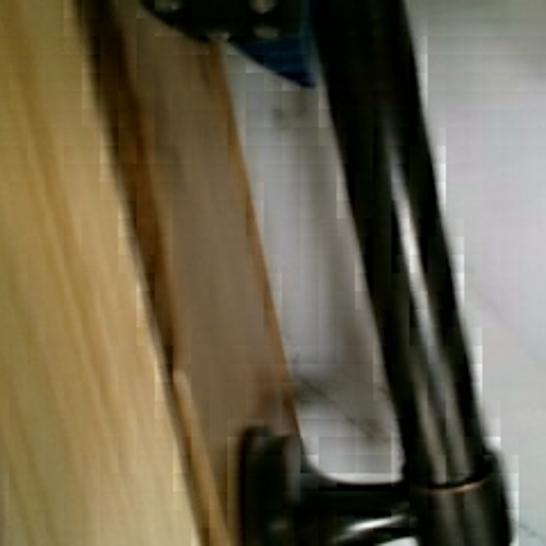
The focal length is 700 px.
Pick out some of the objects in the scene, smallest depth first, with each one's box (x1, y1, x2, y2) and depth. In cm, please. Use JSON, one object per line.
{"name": "black metal faucet", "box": [150, 0, 512, 546], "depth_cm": 15.4}
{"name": "wooden board", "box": [89, 0, 296, 544], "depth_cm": 20.4}

